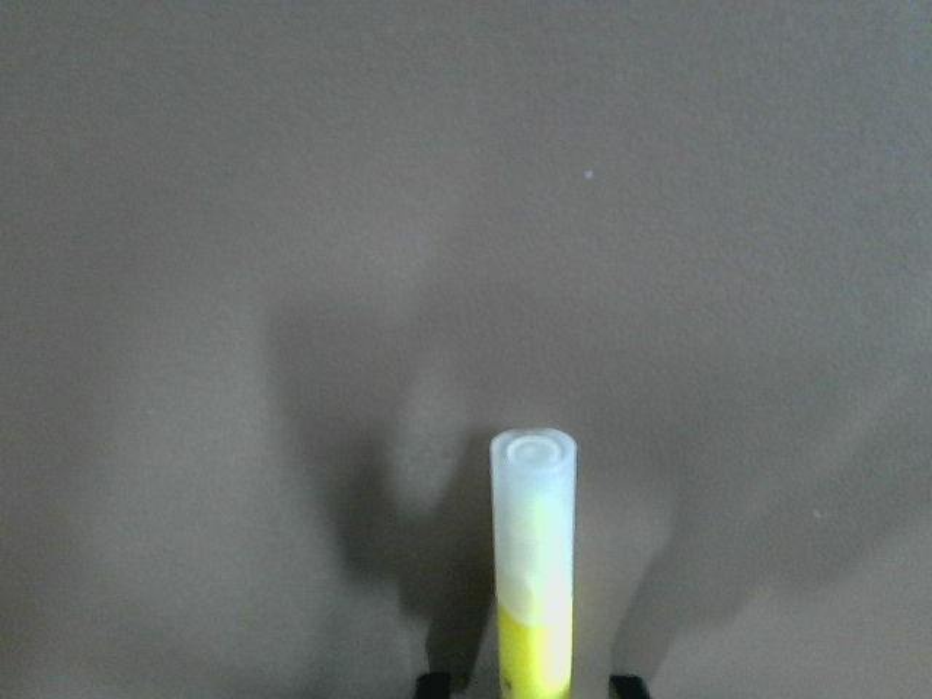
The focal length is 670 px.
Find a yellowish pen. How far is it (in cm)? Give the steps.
Location: (532, 459)
Endpoints: (495, 563), (571, 563)
Size in pixels = 571 - 495 = 76 px
Physical size ~ 1.5 cm
Distance from the camera = focal length * physical size / size in pixels = 670 * 1.5 / 76 = 13.2 cm
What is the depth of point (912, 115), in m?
0.11
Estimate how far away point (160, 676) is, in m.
0.16
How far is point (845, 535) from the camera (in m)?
0.14
